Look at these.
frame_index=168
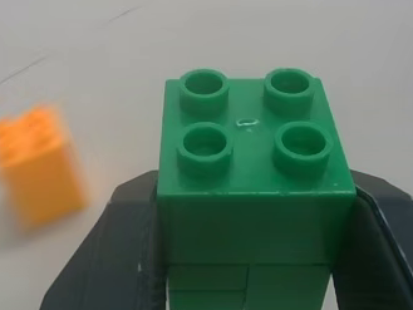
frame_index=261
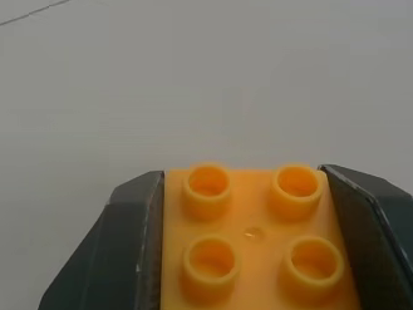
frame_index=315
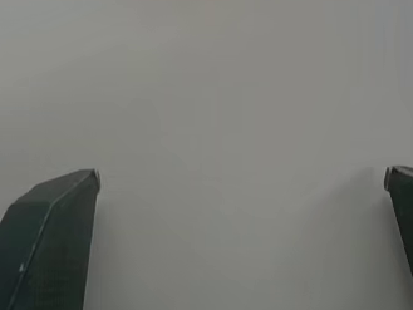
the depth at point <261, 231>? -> Around 104 millimeters.
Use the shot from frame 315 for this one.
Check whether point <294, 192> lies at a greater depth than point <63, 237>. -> yes
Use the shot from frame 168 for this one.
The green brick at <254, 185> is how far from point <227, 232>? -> Roughly 10 millimeters.
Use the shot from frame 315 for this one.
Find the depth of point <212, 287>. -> About 99 millimeters.
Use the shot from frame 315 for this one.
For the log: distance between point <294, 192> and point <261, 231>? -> Looks like 11 millimeters.
